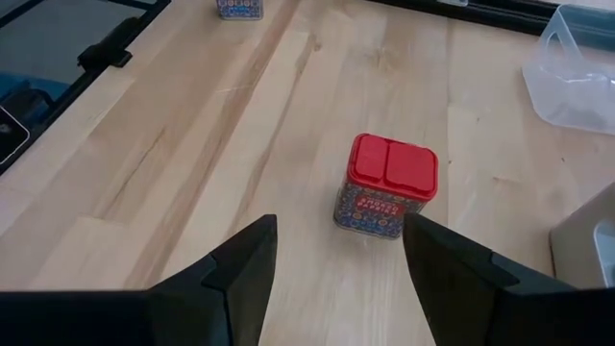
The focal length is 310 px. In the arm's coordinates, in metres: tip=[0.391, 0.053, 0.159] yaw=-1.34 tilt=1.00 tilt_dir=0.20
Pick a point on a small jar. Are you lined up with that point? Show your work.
Small jar: at (389, 186)
Going straight down, the gripper lands at: (311, 324)
Offset right in the image ≈ 0.050 m
Offset up in the image ≈ 0.074 m
Image right, in the arm's axes = (cos(yaw), sin(yaw)) = (cos(-1.34), sin(-1.34)) = (0.229, -0.973)
Image up, in the arm's axes = (-sin(yaw), cos(yaw)) = (0.973, 0.229)
Move = offset right * image right + offset up * image up = 0.050 * (0.229, -0.973) + 0.074 * (0.973, 0.229) = (0.083, -0.032) m
Goal = tip + move = (0.391, 0.053) + (0.083, -0.032) = (0.474, 0.021) m
Length of the move = sqrt(0.083^2 + (-0.032)^2) = 0.089 m
Lined up (within 0.02 m)? 0.089 >= 0.02, so no
